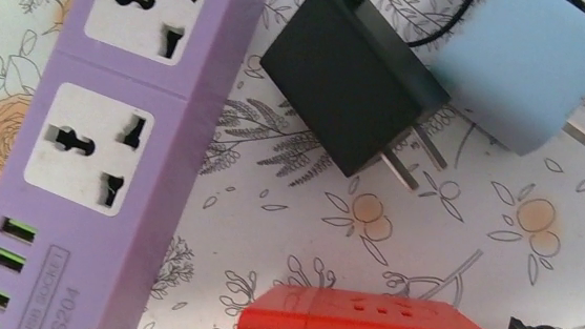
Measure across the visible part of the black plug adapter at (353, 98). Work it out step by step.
Actual size ≈ 3.8 cm
Opposite edges: (313, 132), (411, 51)
Apparent size = sqrt((411 - 313)^2 + (132 - 51)^2) = 127 px
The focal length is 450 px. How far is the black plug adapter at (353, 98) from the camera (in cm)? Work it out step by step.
Distance = focal length * actual size / apparent size = 450 * 3.8 / 127 = 13.5 cm
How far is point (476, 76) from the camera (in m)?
0.131
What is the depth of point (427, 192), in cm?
15.8
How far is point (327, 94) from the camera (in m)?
0.136
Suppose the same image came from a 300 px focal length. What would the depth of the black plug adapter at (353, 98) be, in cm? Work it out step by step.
Distance = focal length * actual size / apparent size = 300 * 3.8 / 127 = 9.0 cm
